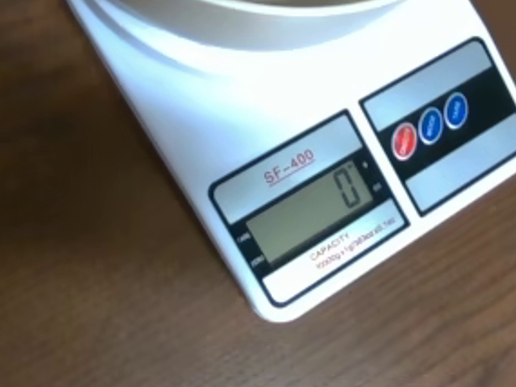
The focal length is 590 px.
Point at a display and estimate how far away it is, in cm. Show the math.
Position in the image: (335, 194)
Edges: (258, 242), (362, 180)
Apparent size = √((362 − 258)² + (242 − 180)²) = 121 px
Real size ≈ 5.0 cm
Depth = focal length × real size ÷ apparent size = 590 × 5.0 ÷ 121 = 24.4 cm
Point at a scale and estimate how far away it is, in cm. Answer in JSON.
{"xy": [335, 140], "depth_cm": 23.8}
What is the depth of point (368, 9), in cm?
16.3
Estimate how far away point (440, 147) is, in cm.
25.0
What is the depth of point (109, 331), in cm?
22.6
